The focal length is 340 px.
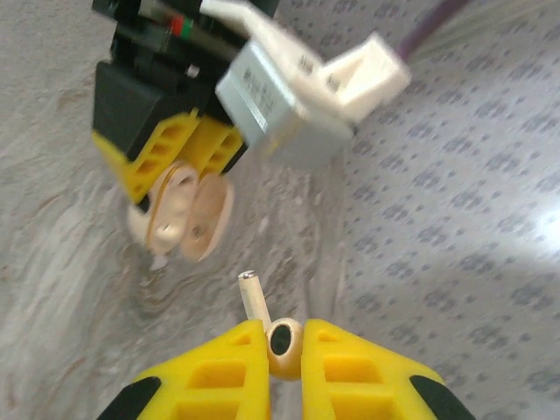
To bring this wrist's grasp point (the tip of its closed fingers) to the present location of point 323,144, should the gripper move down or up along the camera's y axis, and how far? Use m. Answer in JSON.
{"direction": "up", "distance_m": 0.060}

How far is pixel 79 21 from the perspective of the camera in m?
0.32

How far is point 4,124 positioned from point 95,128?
152mm

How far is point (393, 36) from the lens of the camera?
0.76 meters

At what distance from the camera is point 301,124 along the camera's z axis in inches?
4.33

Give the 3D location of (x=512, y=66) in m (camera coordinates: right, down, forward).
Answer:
(0.444, -0.278, 0.650)

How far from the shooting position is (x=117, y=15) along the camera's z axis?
13.3cm

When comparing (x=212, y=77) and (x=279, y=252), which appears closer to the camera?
(x=212, y=77)

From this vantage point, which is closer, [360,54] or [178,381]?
[178,381]

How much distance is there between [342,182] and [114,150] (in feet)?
2.05

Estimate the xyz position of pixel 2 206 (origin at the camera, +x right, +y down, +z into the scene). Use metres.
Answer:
(-0.206, -0.003, 0.249)

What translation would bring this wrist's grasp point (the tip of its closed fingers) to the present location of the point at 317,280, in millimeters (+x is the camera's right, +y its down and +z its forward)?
(60, 84, 491)

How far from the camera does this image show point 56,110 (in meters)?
0.29

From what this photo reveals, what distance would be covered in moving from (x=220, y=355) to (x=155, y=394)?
0.054ft

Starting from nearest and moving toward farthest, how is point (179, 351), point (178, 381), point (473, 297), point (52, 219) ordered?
1. point (178, 381)
2. point (52, 219)
3. point (179, 351)
4. point (473, 297)

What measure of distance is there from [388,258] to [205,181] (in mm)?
545

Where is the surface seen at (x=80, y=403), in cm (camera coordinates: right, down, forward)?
(-15.8, 15.2, 26.6)

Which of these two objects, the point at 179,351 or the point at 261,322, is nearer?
the point at 261,322

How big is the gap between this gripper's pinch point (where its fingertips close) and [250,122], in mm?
71

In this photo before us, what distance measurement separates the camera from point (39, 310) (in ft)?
0.84

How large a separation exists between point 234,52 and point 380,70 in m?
0.06

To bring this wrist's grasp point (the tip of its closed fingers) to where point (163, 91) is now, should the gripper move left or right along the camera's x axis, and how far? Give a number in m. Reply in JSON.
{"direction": "left", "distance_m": 0.051}

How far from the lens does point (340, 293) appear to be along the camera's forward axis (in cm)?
64.3

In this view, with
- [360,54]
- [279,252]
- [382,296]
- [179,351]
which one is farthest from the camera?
[382,296]

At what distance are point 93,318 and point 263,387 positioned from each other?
0.909ft

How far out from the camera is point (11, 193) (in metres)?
0.26

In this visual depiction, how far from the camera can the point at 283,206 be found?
544 millimetres
